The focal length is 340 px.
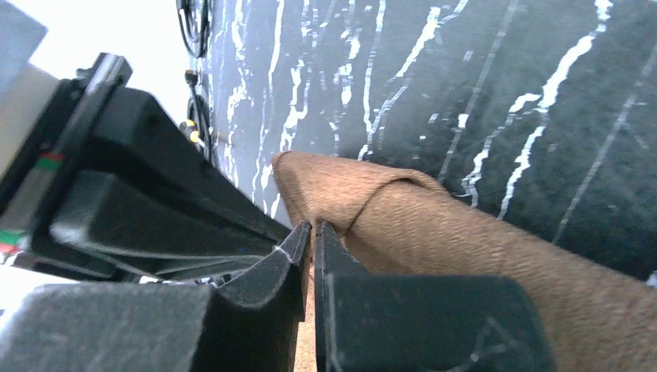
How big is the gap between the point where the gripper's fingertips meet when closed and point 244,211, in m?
0.033

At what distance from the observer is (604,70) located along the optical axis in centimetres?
7.6

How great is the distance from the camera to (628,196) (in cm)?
7.5

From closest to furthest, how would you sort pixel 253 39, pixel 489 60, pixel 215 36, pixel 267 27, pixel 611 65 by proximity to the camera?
pixel 611 65 < pixel 489 60 < pixel 267 27 < pixel 253 39 < pixel 215 36

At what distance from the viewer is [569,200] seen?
0.279 feet

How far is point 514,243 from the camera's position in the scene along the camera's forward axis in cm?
8.8

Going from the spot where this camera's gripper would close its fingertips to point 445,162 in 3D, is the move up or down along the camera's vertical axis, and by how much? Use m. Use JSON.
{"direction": "up", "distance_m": 0.027}

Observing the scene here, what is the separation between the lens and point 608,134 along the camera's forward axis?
0.077 metres

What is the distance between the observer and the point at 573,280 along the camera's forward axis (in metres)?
0.078

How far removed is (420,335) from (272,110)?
232 millimetres

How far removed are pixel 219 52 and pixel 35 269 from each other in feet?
0.971

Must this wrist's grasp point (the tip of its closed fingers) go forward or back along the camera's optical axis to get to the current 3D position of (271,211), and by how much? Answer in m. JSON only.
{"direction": "forward", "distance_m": 0.122}

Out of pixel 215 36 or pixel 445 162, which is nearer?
pixel 445 162

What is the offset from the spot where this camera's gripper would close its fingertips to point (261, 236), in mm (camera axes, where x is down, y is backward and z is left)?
(6, -16, 25)

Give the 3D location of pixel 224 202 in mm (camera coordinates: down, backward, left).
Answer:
(6, -148, 46)

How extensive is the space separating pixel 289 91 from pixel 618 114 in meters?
0.176

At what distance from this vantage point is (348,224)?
140mm

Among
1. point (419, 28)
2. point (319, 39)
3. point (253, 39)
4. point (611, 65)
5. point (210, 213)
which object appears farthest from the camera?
point (253, 39)

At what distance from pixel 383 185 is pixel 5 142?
11.7cm

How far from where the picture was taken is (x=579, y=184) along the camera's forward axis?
0.271 feet

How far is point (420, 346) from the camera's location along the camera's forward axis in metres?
0.030

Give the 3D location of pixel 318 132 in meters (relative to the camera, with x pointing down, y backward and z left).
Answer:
(-0.033, -0.192, 0.006)

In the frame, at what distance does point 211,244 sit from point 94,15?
0.473m

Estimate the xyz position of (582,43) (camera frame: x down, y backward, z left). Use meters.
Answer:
(-0.035, -0.079, -0.060)

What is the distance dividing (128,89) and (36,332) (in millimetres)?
107

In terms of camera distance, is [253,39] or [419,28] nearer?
[419,28]

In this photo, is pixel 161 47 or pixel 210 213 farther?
pixel 161 47
